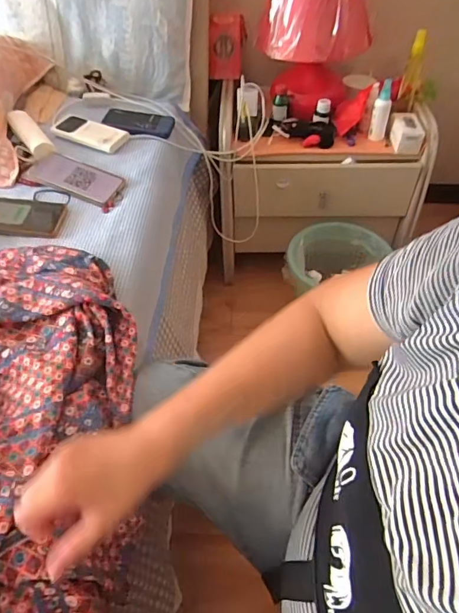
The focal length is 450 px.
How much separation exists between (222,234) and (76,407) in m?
0.76

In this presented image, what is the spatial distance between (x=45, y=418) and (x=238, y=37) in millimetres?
1119

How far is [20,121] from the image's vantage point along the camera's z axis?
895 millimetres

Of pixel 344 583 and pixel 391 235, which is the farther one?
pixel 391 235

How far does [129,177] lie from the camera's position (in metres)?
0.83

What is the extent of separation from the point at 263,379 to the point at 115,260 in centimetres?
38.3

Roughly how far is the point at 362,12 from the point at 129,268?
0.77m

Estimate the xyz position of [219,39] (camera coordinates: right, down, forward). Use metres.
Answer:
(-0.025, -0.691, 1.151)

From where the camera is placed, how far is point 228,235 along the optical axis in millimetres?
1180

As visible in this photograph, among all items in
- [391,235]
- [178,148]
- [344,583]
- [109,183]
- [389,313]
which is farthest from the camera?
[391,235]

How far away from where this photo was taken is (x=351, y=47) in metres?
1.00

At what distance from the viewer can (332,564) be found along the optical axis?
33.1 centimetres

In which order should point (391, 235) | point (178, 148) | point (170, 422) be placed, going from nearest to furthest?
point (170, 422), point (178, 148), point (391, 235)

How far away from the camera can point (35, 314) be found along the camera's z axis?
0.57m

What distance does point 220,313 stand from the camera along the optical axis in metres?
1.24

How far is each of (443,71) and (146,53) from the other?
2.844ft

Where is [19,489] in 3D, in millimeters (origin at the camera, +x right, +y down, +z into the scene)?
(-197, 171, 427)

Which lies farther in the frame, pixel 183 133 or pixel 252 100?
pixel 252 100

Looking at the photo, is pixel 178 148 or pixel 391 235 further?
pixel 391 235

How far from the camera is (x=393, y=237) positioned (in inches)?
46.07

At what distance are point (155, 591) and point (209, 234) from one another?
810mm

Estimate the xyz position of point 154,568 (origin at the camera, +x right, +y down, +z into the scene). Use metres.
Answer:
(-0.105, 0.367, 0.638)

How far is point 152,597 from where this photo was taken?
2.063 feet
